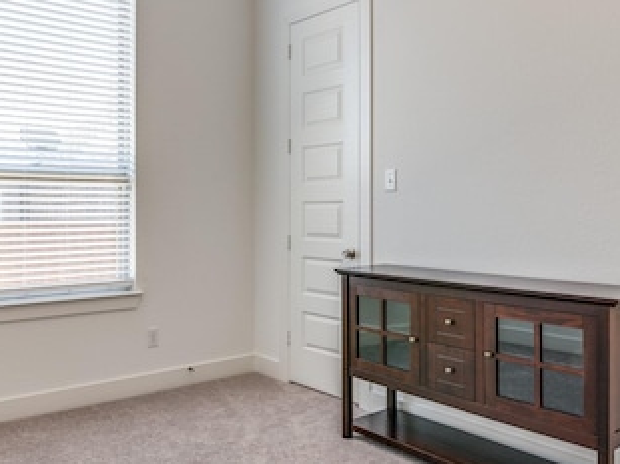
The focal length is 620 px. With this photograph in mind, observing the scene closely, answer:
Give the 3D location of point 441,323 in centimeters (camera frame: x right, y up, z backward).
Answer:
(54, -38, -271)

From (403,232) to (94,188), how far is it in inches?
71.3

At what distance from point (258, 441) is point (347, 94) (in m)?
1.98

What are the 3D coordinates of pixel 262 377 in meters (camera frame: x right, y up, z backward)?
(-0.34, -0.99, -4.24)

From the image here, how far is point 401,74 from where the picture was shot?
336 cm

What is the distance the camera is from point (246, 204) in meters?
4.33

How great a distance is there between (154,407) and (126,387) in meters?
0.28

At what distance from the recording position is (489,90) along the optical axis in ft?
9.81

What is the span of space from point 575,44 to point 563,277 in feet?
3.21

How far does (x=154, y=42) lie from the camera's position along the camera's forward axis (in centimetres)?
380

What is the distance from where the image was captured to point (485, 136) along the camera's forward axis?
302 cm

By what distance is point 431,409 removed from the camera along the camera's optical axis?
3.28 meters

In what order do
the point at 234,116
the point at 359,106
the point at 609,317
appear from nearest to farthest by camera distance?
the point at 609,317, the point at 359,106, the point at 234,116

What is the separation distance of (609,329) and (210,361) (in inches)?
103

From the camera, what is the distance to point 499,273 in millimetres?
2977

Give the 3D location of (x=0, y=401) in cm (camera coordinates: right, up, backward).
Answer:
(-167, -91, -322)

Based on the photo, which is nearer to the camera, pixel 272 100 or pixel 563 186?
pixel 563 186

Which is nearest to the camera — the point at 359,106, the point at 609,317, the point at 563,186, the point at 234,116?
the point at 609,317

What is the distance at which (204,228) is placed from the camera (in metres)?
4.10

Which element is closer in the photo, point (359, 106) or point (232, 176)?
point (359, 106)

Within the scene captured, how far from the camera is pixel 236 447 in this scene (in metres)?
3.00

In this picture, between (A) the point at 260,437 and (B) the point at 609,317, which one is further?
(A) the point at 260,437

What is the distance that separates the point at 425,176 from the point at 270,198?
130cm
